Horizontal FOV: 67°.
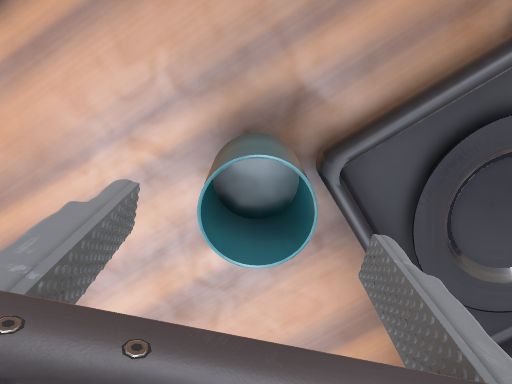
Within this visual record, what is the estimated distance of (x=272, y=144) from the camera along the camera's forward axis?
0.253 metres

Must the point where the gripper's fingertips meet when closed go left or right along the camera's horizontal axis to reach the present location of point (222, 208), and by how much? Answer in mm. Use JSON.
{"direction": "left", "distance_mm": 24}

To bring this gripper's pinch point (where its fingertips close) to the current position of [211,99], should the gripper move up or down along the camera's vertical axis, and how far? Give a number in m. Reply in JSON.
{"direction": "up", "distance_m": 0.086}

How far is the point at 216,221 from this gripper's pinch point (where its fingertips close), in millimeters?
83

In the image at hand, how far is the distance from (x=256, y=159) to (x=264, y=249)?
0.241 feet

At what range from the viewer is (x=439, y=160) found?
11.43 inches

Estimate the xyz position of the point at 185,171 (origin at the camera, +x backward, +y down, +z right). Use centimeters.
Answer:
(-29.9, -1.6, -5.4)

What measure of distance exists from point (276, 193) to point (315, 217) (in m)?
0.080

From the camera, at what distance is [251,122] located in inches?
11.35

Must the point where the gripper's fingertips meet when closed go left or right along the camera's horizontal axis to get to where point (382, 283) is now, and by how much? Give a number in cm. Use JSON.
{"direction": "right", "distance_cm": 5.4}

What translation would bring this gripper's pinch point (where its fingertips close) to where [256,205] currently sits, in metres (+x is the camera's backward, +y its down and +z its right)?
(-0.120, -0.008, 0.002)

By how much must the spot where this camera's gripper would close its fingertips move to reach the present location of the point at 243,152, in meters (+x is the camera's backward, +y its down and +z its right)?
(-0.040, -0.042, -0.006)

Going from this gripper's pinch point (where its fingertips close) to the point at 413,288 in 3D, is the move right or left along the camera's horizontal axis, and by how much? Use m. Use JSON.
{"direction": "right", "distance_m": 0.057}

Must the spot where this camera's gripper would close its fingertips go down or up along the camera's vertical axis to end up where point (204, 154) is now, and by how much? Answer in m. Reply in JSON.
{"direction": "up", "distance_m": 0.047}

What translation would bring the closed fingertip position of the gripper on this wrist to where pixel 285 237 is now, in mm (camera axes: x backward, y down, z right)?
(-74, 12, 21)

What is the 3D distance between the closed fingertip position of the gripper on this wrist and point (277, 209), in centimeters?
12.2

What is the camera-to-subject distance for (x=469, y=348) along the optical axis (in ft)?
0.356

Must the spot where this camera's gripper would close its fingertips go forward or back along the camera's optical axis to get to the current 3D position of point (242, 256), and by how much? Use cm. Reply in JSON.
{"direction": "forward", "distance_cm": 5.8}

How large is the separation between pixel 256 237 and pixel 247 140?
0.068m

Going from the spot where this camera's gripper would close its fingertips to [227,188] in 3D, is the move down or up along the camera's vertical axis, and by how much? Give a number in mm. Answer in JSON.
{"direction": "up", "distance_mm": 21}
